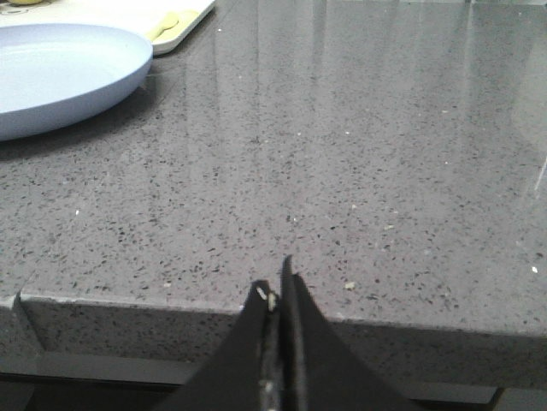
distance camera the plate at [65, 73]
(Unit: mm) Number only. 386
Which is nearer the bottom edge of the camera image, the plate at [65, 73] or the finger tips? the finger tips
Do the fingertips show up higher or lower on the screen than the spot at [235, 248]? lower
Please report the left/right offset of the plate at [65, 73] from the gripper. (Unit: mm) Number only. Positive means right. -192
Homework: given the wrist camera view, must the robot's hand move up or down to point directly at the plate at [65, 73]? up
